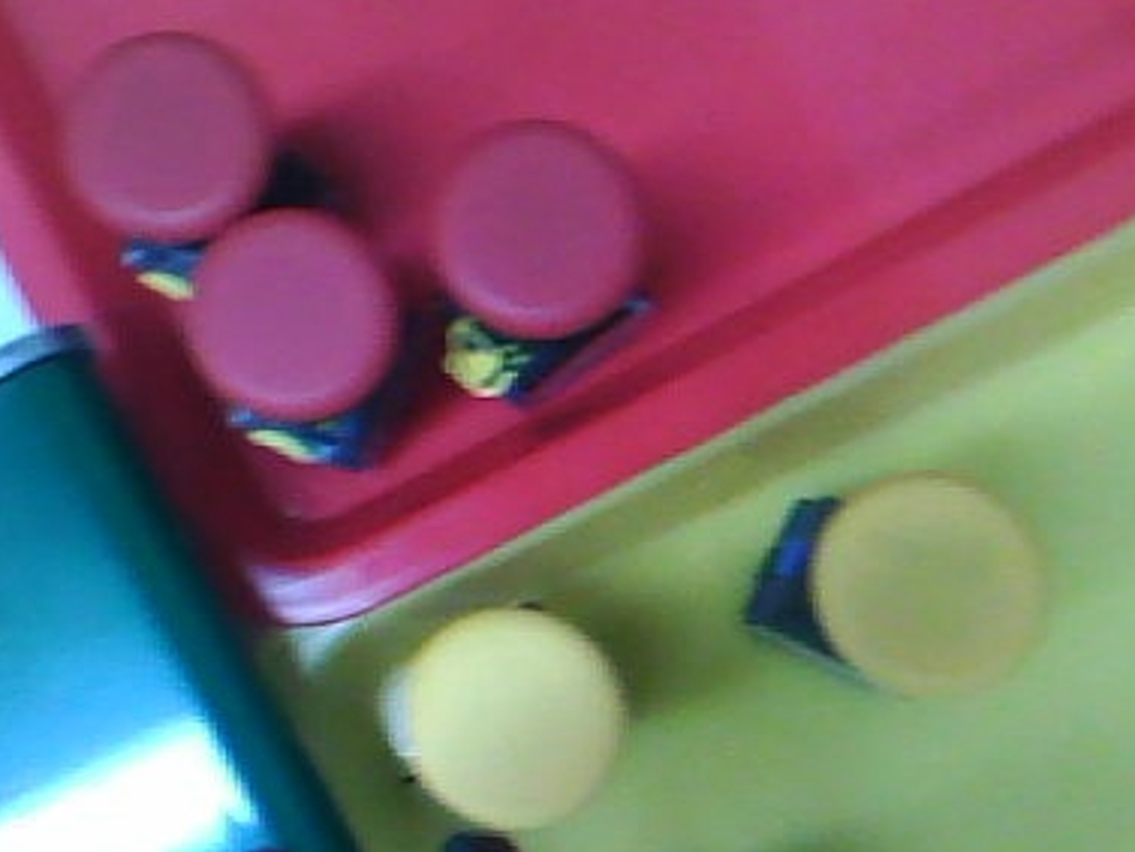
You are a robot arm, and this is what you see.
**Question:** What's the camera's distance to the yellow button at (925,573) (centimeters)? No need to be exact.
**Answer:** 25cm

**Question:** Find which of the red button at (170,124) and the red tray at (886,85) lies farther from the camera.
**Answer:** The red tray

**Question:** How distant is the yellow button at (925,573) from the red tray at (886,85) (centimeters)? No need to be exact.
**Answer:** 13cm

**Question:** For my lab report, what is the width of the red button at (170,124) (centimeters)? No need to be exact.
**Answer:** 4cm

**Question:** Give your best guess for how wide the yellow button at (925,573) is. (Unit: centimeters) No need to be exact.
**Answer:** 4cm

